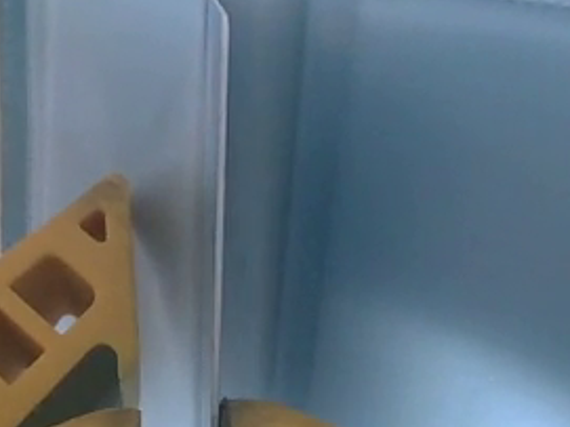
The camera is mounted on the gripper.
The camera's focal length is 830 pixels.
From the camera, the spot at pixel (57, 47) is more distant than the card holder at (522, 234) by 2 inches.
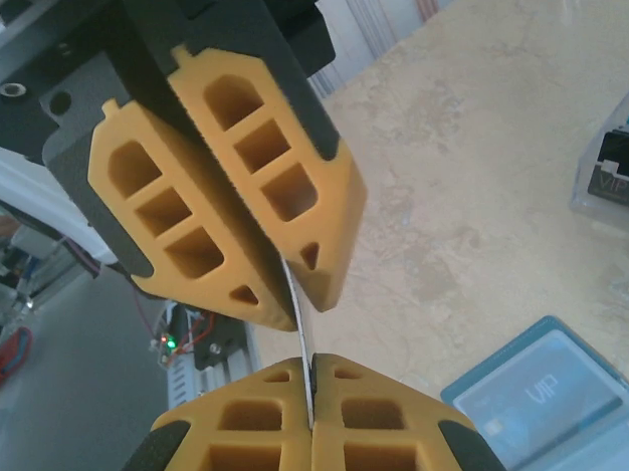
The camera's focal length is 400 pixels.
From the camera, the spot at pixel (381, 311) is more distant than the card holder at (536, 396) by 4 inches.
